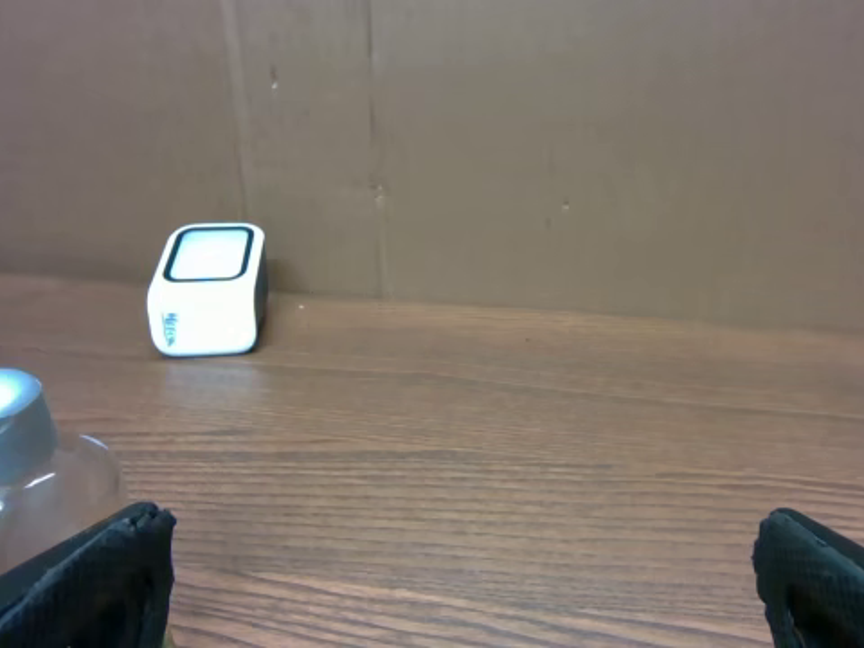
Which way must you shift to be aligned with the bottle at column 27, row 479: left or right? Left.
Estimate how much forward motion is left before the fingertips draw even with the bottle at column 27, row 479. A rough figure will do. 3 inches.
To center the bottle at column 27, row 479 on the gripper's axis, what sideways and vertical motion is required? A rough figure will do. 5 inches to the left, then 2 inches down.
